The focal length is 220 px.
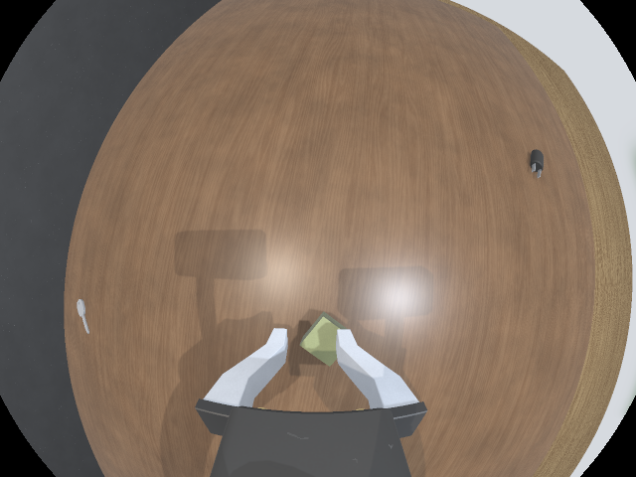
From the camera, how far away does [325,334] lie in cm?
14.4

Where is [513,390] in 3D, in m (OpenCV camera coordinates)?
(0.232, 0.180, 0.142)

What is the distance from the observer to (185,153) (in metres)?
0.209

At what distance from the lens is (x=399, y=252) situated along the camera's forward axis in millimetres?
180

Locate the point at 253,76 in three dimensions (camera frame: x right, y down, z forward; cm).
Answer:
(-8.6, -21.7, 23.1)

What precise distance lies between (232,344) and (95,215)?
0.279 meters

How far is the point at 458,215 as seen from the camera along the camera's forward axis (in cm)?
18.5

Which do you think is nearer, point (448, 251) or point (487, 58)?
point (448, 251)

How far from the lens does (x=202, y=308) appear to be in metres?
0.176

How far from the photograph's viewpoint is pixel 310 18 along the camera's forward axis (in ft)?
0.877

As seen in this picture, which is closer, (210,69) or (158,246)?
(158,246)

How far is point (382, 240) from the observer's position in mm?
183

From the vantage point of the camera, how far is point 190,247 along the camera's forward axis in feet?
0.615

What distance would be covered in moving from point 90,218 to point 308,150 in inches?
13.12

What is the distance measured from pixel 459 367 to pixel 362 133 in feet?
0.831

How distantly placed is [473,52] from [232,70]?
45.8 cm

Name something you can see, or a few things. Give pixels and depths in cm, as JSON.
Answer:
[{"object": "key", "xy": [82, 313], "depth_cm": 17.1}, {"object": "cube", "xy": [322, 339], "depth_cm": 14.3}, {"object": "charger", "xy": [537, 161], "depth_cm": 17.9}]
